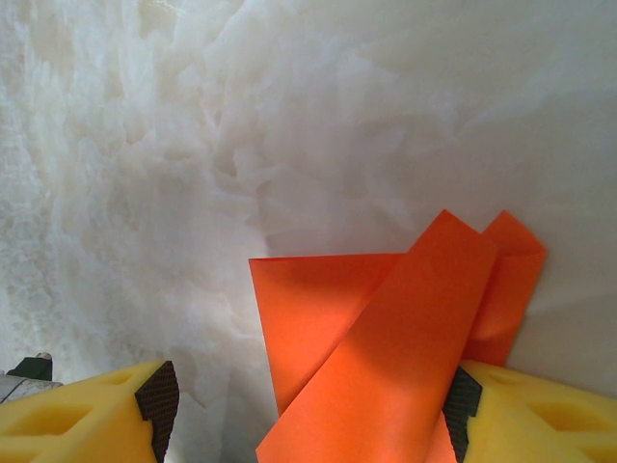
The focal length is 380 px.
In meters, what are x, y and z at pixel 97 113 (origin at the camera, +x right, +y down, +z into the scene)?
(-0.117, -0.068, 0.208)

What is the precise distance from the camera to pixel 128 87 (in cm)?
18.2

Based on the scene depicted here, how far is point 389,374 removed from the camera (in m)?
0.089

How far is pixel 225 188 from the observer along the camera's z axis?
143 millimetres

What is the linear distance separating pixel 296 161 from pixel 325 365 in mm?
61

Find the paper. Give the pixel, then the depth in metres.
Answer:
[386,357], 0.089 metres

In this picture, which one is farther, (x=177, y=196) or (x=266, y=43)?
(x=177, y=196)

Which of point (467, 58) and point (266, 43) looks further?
point (266, 43)

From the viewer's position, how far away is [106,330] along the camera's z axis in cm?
24.4

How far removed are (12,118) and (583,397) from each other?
41.6cm

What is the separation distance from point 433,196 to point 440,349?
0.036 metres

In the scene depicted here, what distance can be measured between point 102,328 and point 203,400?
11.4cm

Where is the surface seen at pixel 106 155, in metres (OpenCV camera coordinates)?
(-0.111, -0.044, 0.207)

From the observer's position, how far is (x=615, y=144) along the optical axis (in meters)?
0.068

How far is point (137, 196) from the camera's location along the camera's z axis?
0.625 feet

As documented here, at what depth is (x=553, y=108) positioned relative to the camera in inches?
2.88

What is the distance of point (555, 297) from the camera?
0.077 meters

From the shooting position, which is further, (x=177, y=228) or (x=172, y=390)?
(x=177, y=228)
